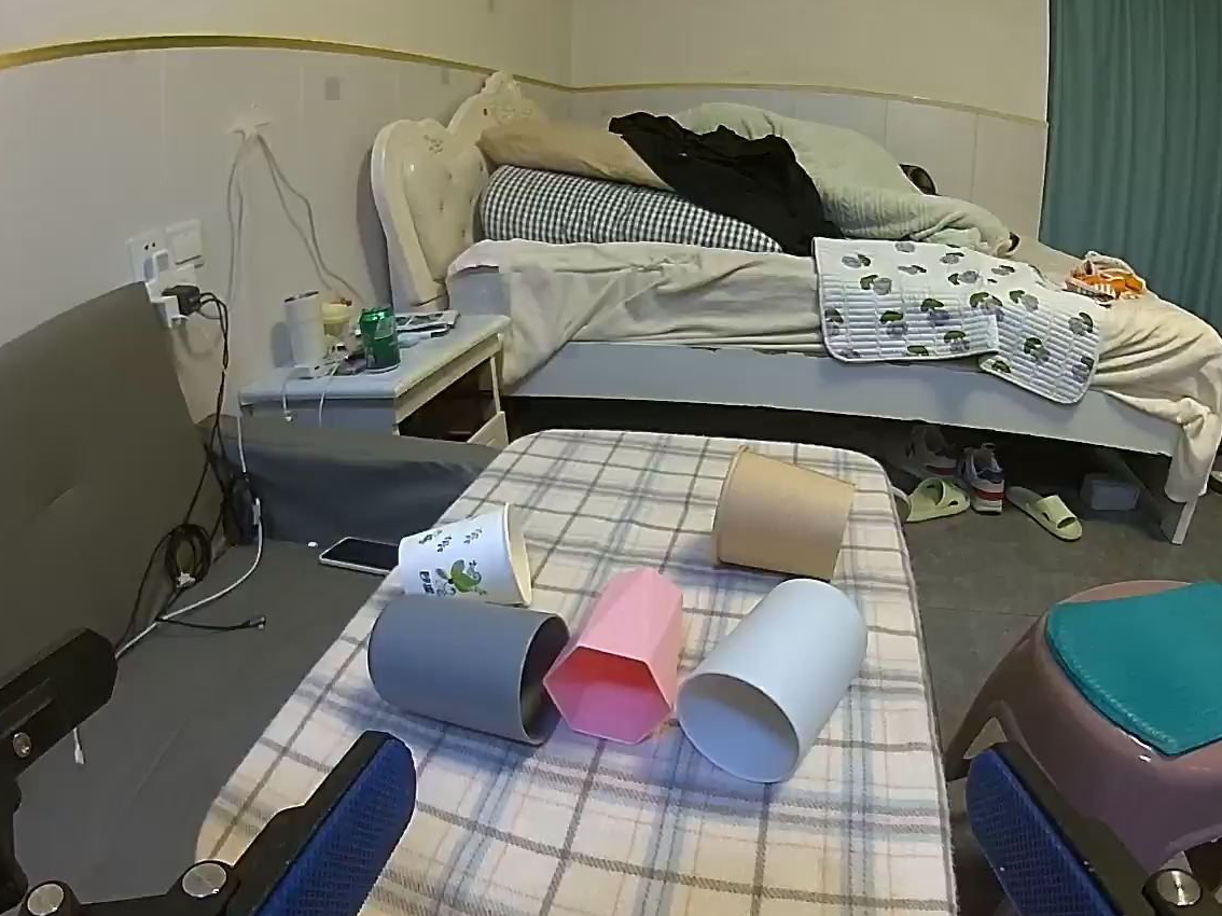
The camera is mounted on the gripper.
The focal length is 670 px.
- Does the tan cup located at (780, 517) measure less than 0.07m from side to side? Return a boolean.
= False
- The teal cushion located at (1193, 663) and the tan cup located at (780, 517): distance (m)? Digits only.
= 0.396
